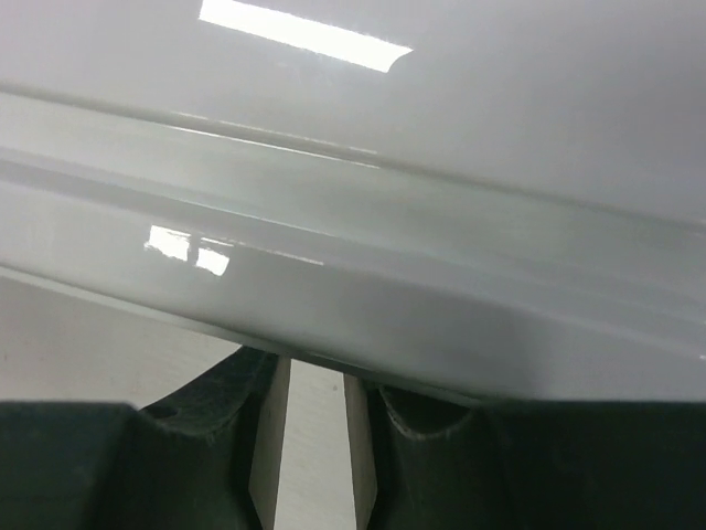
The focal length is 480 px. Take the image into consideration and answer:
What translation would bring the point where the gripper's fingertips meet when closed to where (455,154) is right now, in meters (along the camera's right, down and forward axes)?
(0.044, -0.054, 0.007)

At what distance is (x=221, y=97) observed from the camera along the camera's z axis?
0.16m

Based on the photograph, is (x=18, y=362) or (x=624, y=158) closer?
(x=624, y=158)

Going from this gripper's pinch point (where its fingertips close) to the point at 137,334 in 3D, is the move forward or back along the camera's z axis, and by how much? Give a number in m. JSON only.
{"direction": "forward", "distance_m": 0.104}

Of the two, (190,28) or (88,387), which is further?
(88,387)

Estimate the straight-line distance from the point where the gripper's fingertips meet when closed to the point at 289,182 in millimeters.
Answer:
48

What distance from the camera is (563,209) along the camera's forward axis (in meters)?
0.15

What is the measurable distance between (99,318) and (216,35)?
172mm

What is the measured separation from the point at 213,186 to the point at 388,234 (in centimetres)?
6.2

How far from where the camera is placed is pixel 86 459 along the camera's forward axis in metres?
0.03

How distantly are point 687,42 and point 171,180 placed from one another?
16.5 cm

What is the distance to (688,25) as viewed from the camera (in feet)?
0.47

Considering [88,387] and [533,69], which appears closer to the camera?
[533,69]

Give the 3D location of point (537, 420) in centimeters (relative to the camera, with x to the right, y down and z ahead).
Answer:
(1.3, 1.1, 3.4)

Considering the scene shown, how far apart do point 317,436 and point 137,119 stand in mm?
174

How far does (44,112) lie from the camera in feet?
0.55

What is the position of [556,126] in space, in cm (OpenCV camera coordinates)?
(6.3, -4.3, 15.1)

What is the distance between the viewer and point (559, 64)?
0.15 metres

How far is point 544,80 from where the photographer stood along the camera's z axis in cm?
15.0

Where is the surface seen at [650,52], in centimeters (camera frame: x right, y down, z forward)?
(8.8, -6.3, 14.6)

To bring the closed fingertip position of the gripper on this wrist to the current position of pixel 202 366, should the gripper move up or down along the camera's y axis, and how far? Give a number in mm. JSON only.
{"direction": "down", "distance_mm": 36}

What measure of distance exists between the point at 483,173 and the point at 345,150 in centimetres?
4.5

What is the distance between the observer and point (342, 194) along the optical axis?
0.16 m

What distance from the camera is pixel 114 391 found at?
0.27 m

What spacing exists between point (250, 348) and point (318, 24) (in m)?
0.11
